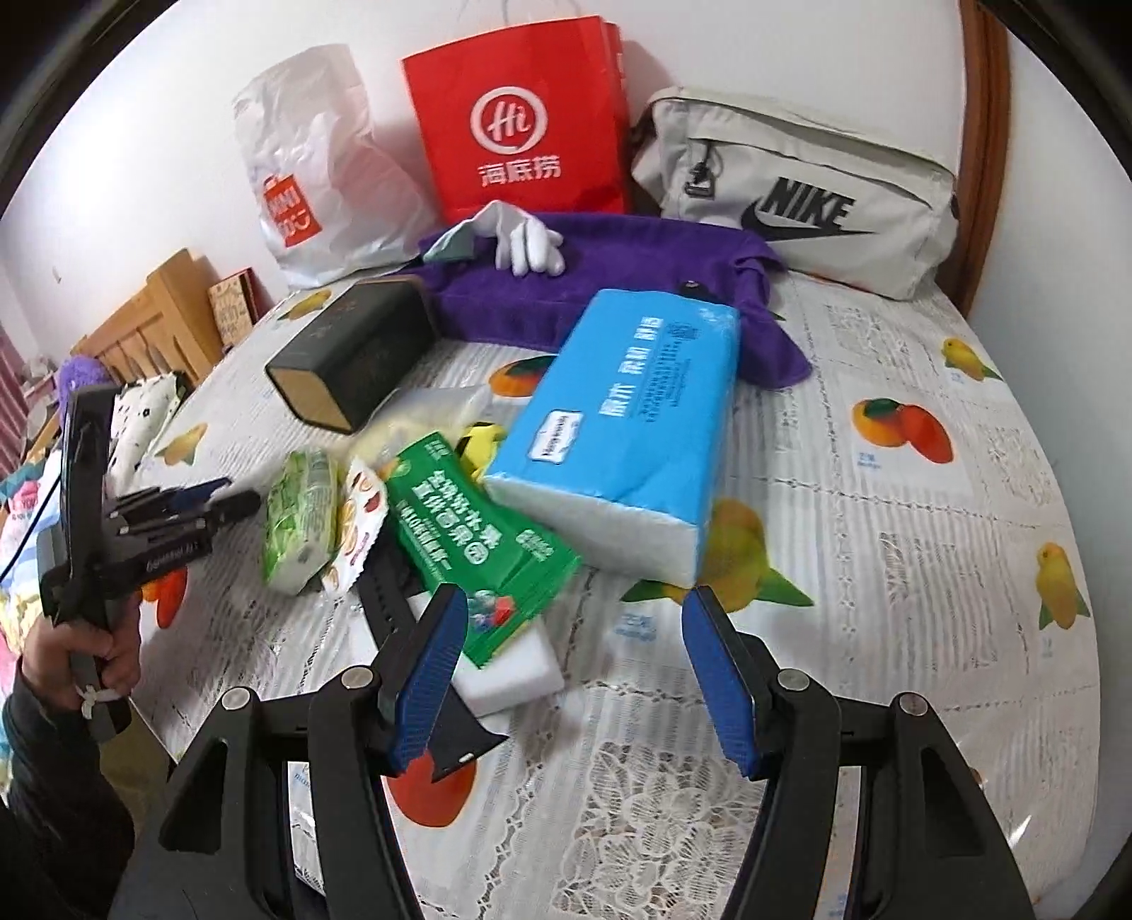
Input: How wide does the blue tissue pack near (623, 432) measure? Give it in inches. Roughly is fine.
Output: Probably around 3 in.
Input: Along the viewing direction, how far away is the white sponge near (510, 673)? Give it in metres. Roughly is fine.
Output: Somewhere near 0.14 m.
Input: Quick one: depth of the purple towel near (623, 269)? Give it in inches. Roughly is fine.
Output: Looks like 15 in.
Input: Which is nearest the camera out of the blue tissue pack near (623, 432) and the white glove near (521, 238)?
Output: That's the blue tissue pack.
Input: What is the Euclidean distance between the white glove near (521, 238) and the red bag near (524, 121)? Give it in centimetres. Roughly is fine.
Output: Estimated: 16 cm.
